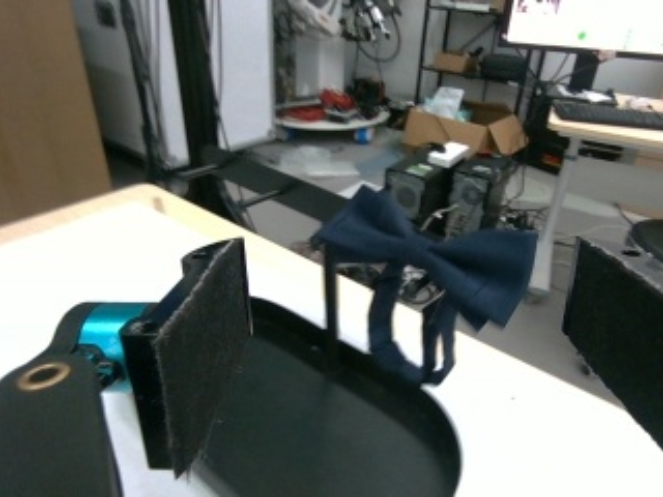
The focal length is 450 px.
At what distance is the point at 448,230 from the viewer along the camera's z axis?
181.9cm

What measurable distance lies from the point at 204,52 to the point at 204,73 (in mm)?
58

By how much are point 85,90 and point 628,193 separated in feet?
7.014

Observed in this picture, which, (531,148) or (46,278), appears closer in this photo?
(46,278)

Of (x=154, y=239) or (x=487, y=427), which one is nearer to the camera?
(x=487, y=427)

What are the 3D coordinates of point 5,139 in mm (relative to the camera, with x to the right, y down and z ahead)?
(-1196, -400, 1723)

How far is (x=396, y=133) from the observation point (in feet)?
10.533

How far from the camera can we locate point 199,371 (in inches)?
3.11

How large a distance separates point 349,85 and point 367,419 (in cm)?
324.4

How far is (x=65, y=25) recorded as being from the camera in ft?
5.651

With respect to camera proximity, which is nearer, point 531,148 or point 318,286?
point 318,286

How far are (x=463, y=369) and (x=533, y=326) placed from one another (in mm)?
1207

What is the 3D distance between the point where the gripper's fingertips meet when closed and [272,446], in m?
0.286

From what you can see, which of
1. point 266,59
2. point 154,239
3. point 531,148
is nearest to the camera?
point 154,239

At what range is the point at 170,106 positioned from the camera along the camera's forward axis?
181.5 cm

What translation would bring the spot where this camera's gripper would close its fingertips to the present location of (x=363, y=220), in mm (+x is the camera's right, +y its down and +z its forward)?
(1, -21, 123)

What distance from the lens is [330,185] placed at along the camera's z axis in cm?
239.1

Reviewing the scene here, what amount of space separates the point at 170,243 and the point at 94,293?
11.9cm

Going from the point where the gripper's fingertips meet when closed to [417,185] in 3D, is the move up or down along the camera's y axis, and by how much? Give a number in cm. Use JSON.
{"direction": "up", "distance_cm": 23.4}

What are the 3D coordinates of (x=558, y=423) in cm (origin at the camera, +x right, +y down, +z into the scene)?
(19.3, 14.9, 37.0)

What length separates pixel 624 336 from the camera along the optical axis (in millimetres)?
84

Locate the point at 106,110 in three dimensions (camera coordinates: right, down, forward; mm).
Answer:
(-1136, -700, 2350)

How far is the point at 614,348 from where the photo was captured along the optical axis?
88mm

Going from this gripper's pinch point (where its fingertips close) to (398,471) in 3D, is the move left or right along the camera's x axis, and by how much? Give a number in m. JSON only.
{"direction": "right", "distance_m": 0.034}

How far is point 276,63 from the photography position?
116.37 inches

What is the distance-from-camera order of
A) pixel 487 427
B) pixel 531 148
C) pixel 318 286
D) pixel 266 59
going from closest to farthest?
1. pixel 487 427
2. pixel 318 286
3. pixel 266 59
4. pixel 531 148

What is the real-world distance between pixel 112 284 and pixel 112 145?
221.8cm
